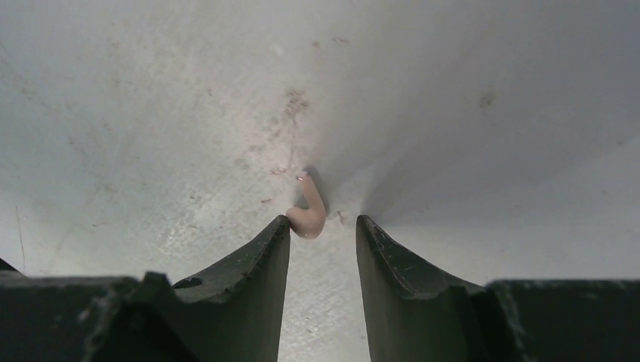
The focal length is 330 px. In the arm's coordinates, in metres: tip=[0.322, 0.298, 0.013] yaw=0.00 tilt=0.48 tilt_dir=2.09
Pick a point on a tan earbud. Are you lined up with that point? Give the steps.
Tan earbud: at (307, 219)
Where the gripper would land: (321, 219)
Error right in the picture: about -0.007 m
Error up in the picture: about 0.000 m
Picture right, in the arm's axes = (cos(yaw), sin(yaw)) = (cos(0.00), sin(0.00)) = (1.000, 0.000)
Picture up, in the arm's axes = (-sin(yaw), cos(yaw)) = (0.000, 1.000)
Move = error right * picture right + error up * picture up = -0.007 * (1.000, 0.000) + 0.000 * (0.000, 1.000) = (-0.007, 0.000) m
Target = tip + move = (0.322, 0.298) + (-0.007, 0.000) = (0.315, 0.298) m
Length of the move = sqrt((-0.007)^2 + 0.000^2) = 0.007 m
Lined up (within 0.02 m)? 0.007 < 0.02, so yes
